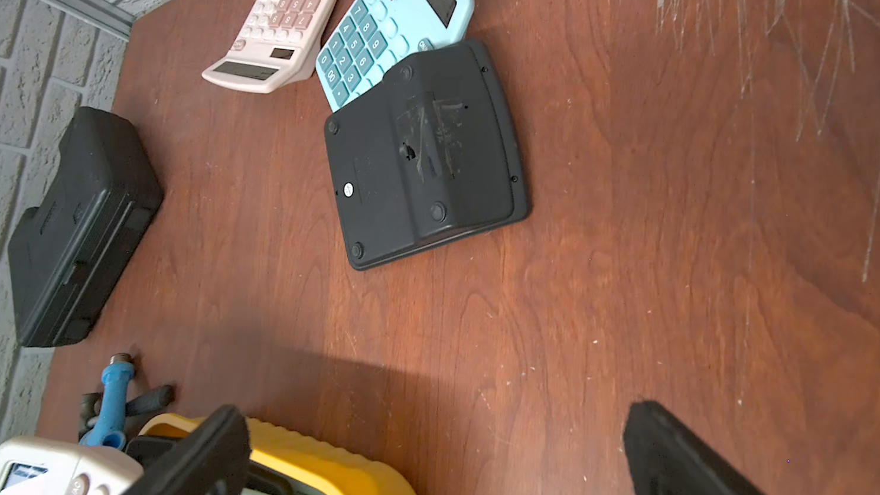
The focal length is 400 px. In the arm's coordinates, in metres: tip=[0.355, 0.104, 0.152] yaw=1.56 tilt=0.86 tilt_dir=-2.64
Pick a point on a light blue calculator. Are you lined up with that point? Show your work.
Light blue calculator: pixel (414, 5)
Where the gripper would land if lowered vertically: (573, 366)
Gap right in the image ≈ -0.094 m
Gap up in the image ≈ 0.234 m
Image right, in the arm's axes = (cos(yaw), sin(yaw)) = (cos(1.56), sin(1.56)) = (0.011, 1.000)
Image up, in the arm's axes = (-sin(yaw), cos(yaw)) = (-1.000, 0.011)
Move = gap right × image right + gap up × image up = -0.094 × (0.011, 1.000) + 0.234 × (-1.000, 0.011) = (-0.235, -0.091) m
New position = tip + move = (0.355, 0.104) + (-0.235, -0.091) = (0.120, 0.013) m
Length of the move = √((-0.235)² + (-0.091)²) = 0.252 m
Lined up (within 0.02 m)? 0.252 ≥ 0.02, so no
